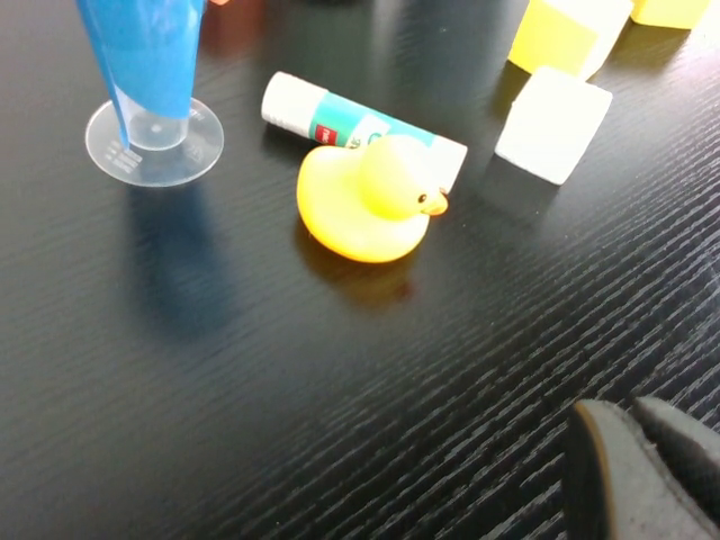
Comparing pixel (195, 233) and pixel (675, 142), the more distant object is pixel (675, 142).
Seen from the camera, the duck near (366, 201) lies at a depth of 9.5 inches.
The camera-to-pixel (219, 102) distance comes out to 11.5 inches.
